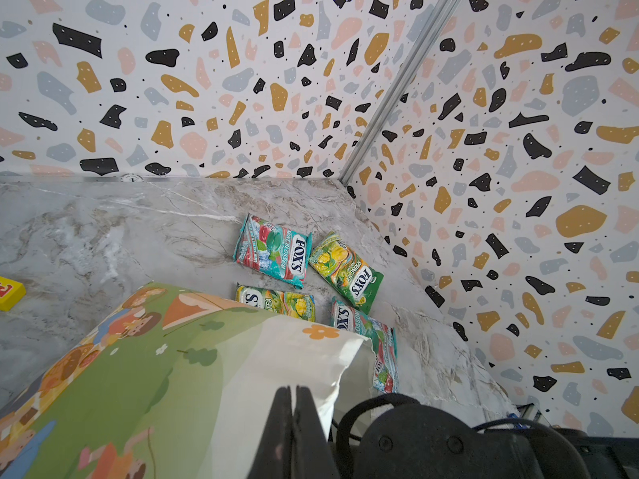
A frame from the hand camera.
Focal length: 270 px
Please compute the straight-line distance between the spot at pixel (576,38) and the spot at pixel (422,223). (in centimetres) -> Just about 41.7 centimetres.
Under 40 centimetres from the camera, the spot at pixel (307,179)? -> no
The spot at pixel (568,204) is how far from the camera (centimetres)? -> Around 57.0 centimetres.
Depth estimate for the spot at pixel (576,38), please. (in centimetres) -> 54.9 centimetres, roughly.
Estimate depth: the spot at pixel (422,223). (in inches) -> Its depth is about 30.5 inches.
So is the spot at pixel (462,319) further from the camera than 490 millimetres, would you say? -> yes
